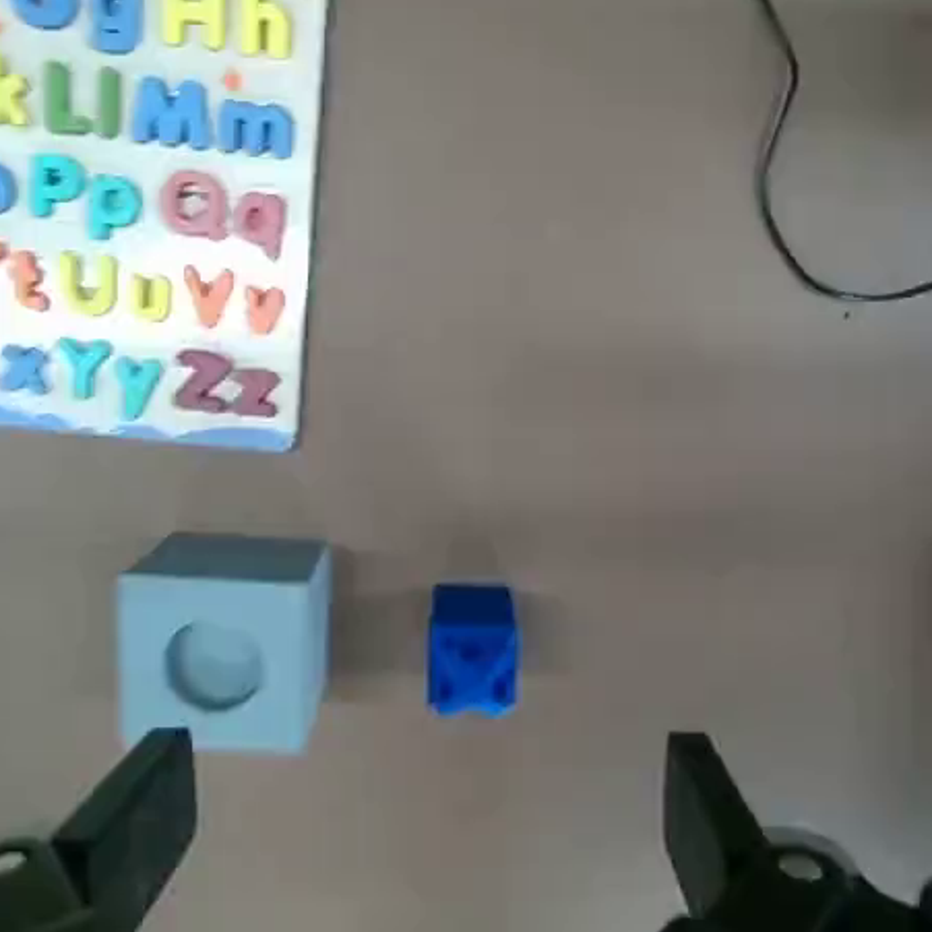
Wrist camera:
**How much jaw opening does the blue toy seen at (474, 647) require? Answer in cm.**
4.7 cm.

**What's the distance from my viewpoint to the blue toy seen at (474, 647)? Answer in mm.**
403 mm.

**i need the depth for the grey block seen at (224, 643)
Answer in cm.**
40.0 cm.

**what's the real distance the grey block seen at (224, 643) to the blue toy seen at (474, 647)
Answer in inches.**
4.9 in.

